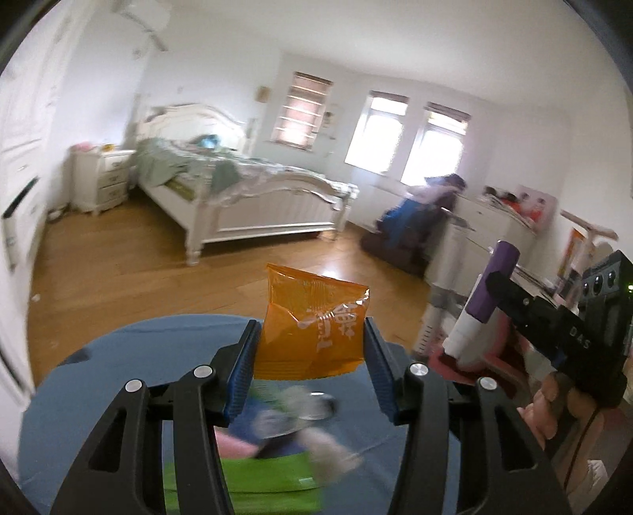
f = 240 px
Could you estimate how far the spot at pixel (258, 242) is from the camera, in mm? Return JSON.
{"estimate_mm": 2227}
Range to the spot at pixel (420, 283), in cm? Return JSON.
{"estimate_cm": 265}
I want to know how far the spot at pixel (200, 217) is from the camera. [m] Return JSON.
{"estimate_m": 1.38}
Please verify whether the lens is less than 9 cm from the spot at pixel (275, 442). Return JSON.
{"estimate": false}
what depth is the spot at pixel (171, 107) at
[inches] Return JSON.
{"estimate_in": 91}
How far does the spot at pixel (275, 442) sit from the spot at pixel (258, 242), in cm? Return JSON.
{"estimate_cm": 210}
